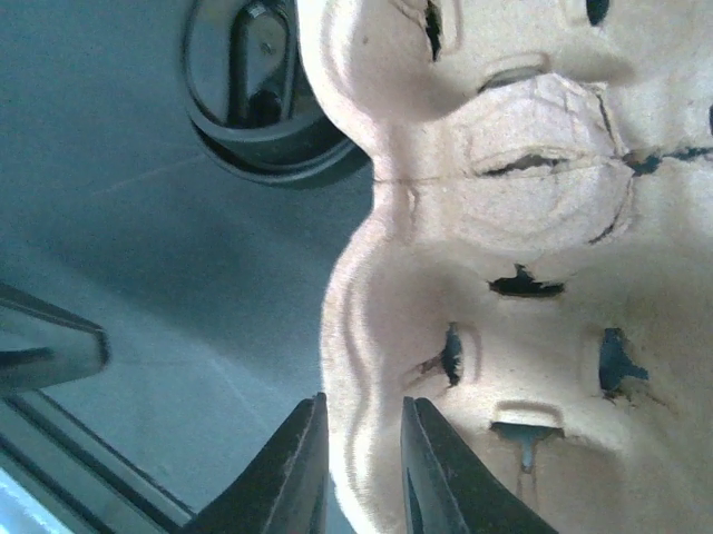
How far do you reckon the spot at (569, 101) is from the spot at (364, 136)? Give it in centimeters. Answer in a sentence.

The distance of the spot at (569, 101) from the spot at (364, 136) is about 4.1 cm.

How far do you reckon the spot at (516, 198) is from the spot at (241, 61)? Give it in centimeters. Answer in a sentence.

The distance of the spot at (516, 198) from the spot at (241, 61) is about 10.8 cm.

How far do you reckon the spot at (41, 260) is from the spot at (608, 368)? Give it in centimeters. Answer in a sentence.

The distance of the spot at (41, 260) from the spot at (608, 368) is about 26.2 cm.

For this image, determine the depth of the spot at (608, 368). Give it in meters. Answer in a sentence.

Along the camera's viewing axis, the spot at (608, 368) is 0.120 m out.

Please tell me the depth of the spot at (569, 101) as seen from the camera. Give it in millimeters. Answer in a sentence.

The z-distance from the camera to the spot at (569, 101) is 84 mm.

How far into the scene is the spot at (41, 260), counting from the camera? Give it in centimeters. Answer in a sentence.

From where the picture was taken, the spot at (41, 260) is about 22.9 cm away.

